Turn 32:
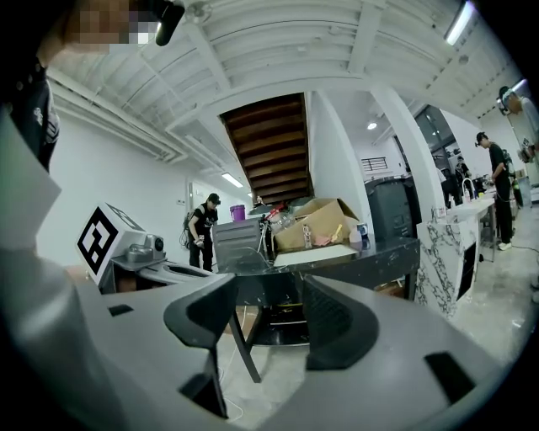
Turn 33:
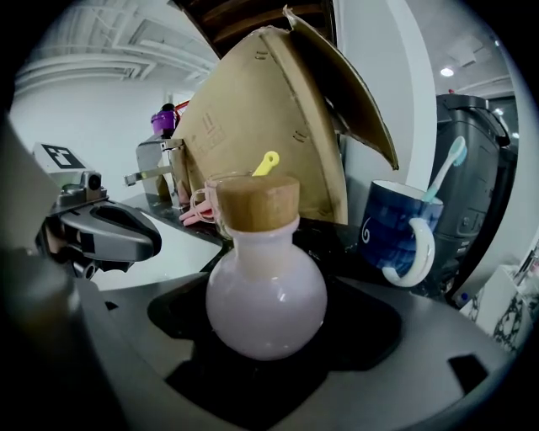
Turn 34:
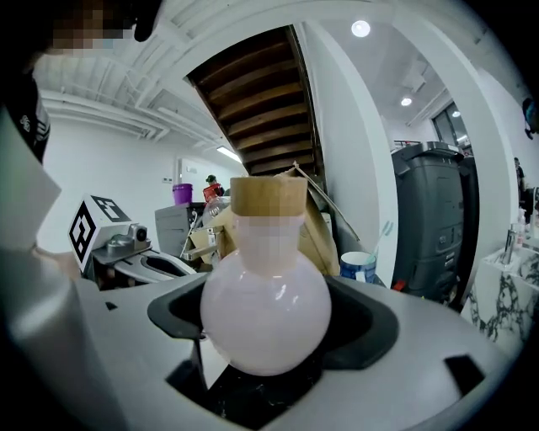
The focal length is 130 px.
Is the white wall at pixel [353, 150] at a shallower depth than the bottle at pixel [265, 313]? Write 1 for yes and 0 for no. 0
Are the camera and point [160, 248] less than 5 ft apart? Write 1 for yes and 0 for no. 1
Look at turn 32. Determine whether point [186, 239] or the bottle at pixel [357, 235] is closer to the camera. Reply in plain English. Of point [186, 239] and the bottle at pixel [357, 235], the shallower in depth is the bottle at pixel [357, 235].
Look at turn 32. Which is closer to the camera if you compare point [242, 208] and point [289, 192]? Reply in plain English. Comparing point [242, 208] with point [289, 192], the nearer to the camera is point [242, 208].
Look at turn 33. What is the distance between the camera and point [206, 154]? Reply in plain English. The camera is separated from point [206, 154] by 0.8 ft.
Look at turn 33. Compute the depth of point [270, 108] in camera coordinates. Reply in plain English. The camera is separated from point [270, 108] by 0.5 ft.
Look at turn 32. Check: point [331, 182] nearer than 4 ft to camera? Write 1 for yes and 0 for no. 0
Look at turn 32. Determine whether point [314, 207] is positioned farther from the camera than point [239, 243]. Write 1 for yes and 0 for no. 1
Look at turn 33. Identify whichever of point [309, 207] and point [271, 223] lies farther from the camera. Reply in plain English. Looking at point [309, 207] and point [271, 223], the one further back is point [309, 207].
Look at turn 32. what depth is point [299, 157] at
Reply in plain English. Measured from the camera, point [299, 157] is 7.6 ft away.
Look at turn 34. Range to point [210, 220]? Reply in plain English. The camera's distance to point [210, 220] comes out to 2.0 ft.
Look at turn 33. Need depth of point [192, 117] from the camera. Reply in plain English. The camera's distance to point [192, 117] comes out to 0.6 ft.
